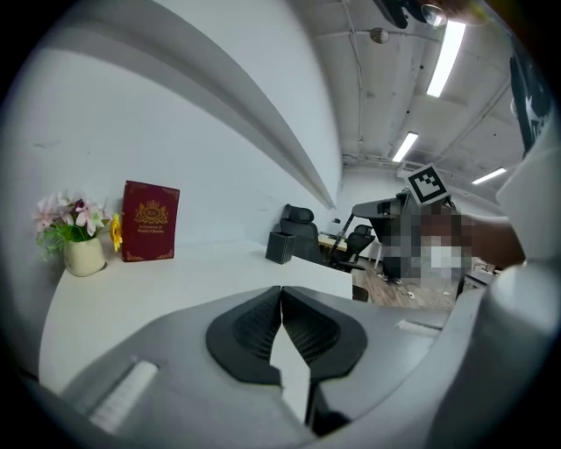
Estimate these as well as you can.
What depth does the camera see pixel 316,135 at in centimeters? Leave out the unit. -> 113.2
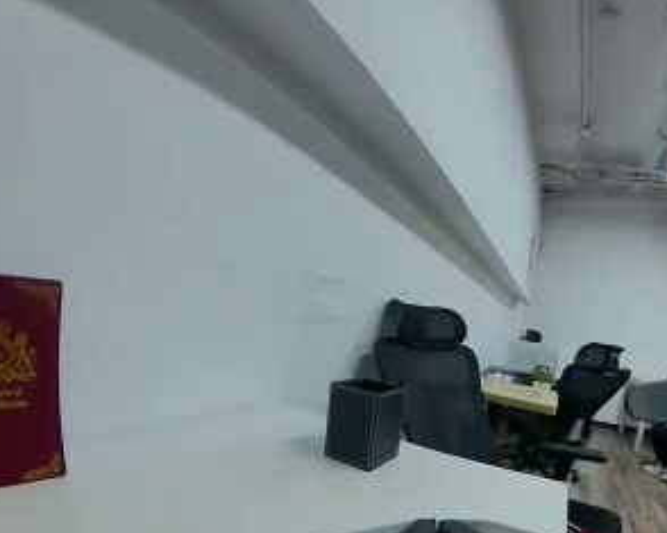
What depth does the camera see pixel 629,82 at in centimeters? Leave out the unit. -> 220.4
